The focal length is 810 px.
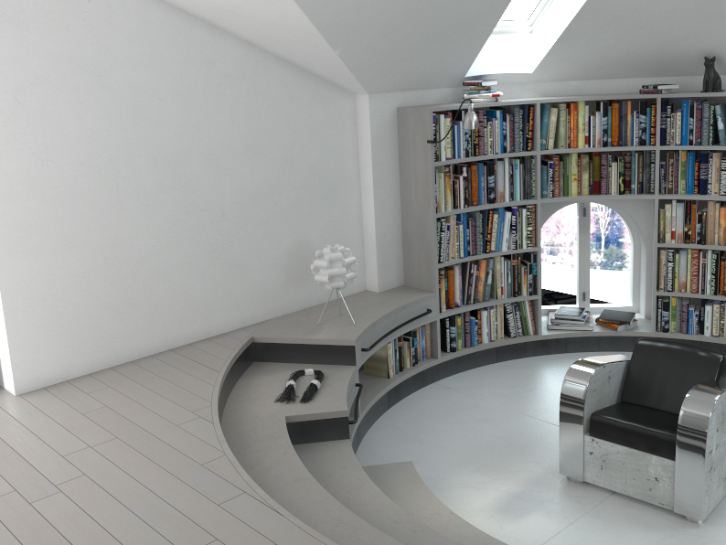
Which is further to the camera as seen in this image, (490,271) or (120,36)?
(490,271)

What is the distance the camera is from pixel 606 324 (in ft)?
21.7

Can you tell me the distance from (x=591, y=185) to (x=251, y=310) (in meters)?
2.84

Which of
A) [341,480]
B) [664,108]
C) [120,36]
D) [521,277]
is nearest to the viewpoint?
[341,480]

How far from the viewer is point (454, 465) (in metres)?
4.93

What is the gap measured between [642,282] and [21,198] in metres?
4.87

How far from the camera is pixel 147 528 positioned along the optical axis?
3173 millimetres

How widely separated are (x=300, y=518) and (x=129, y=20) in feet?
9.60

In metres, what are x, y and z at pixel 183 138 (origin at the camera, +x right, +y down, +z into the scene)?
(-1.10, -0.82, 4.96)

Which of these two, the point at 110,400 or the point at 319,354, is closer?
the point at 110,400

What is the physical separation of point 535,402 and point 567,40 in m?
2.63

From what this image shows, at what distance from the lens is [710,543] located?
4.03 m

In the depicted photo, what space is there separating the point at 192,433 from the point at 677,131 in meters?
4.23

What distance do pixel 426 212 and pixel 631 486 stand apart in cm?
241

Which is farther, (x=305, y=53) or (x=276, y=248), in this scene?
(x=276, y=248)

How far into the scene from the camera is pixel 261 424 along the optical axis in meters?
4.41

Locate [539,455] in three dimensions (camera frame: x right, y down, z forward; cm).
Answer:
(108, 111, 498)

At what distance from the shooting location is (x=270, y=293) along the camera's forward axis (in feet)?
18.3

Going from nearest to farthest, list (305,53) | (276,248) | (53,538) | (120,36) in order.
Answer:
(53,538)
(120,36)
(305,53)
(276,248)

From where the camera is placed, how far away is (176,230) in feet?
16.5

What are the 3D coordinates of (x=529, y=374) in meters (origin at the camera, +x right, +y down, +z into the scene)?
(1.28, 0.78, 6.22)

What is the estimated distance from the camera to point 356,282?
6112 millimetres

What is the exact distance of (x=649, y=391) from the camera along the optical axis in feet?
15.3
